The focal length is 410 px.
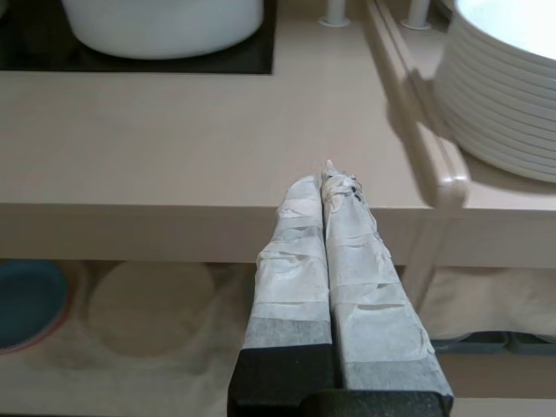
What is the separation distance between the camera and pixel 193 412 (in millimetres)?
685

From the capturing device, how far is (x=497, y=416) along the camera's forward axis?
74.1cm

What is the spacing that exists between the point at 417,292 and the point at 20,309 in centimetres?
71.9

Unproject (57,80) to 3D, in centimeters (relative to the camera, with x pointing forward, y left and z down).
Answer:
(54.9, 29.6, -17.2)

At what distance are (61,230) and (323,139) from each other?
0.939 ft

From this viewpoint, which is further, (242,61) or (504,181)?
(242,61)

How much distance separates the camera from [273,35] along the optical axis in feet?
2.108

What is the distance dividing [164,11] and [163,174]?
0.256 meters

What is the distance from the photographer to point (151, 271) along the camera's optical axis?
0.830m

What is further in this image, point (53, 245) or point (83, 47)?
point (83, 47)

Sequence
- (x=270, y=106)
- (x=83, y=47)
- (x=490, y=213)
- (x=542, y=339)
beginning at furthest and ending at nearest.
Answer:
(x=542, y=339) > (x=83, y=47) > (x=270, y=106) > (x=490, y=213)

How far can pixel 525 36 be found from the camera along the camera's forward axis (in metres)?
0.405

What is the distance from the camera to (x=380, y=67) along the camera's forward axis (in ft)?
1.882

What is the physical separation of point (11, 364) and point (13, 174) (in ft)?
1.536

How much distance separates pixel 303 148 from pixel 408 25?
1.306 ft

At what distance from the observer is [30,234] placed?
0.411 metres

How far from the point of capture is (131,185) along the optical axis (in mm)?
401

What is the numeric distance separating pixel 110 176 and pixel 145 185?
0.040 m

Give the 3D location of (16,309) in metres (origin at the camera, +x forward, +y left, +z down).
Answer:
(0.768, 0.488, 0.189)

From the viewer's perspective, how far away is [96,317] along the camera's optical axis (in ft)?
2.506

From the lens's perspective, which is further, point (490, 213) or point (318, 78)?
point (318, 78)

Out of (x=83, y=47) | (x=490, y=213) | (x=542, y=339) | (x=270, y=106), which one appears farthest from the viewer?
(x=542, y=339)

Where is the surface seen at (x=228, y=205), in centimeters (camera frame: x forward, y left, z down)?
(38.0, 4.5, -0.2)
